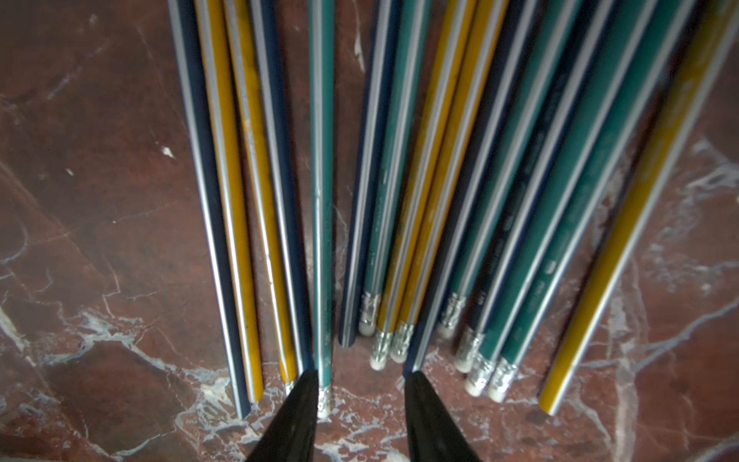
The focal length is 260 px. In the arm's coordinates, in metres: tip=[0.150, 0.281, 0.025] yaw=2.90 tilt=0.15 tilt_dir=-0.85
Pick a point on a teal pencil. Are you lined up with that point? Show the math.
Teal pencil: at (321, 200)
Spot straight below the gripper: (368, 342)
Error right in the image ~ -0.016 m
Error up in the image ~ 0.060 m
Image right, in the arm's axes = (cos(yaw), sin(yaw)) = (cos(2.90), sin(2.90)) = (-0.971, 0.239)
Image up, in the arm's axes = (-sin(yaw), cos(yaw)) = (-0.239, -0.971)
Move = error right * image right + error up * image up = -0.016 * (-0.971, 0.239) + 0.060 * (-0.239, -0.971) = (0.001, -0.062) m
Target = tip + move = (0.150, 0.281) + (0.001, -0.062) = (0.151, 0.219) m
Length of the move = sqrt(0.001**2 + (-0.062)**2) = 0.062 m
Lined up (within 0.02 m)? 0.062 >= 0.02, so no
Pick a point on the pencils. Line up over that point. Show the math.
Pencils: at (391, 199)
Spot straight below the gripper: (368, 342)
Error right in the image ~ 0.008 m
Error up in the image ~ 0.061 m
Image right, in the arm's axes = (cos(yaw), sin(yaw)) = (cos(2.90), sin(2.90)) = (-0.971, 0.239)
Image up, in the arm's axes = (-sin(yaw), cos(yaw)) = (-0.239, -0.971)
Move = error right * image right + error up * image up = 0.008 * (-0.971, 0.239) + 0.061 * (-0.239, -0.971) = (-0.022, -0.057) m
Target = tip + move = (0.150, 0.281) + (-0.022, -0.057) = (0.128, 0.224) m
Length of the move = sqrt((-0.022)**2 + (-0.057)**2) = 0.061 m
Lined up before moving (within 0.02 m)? 0.061 >= 0.02, so no
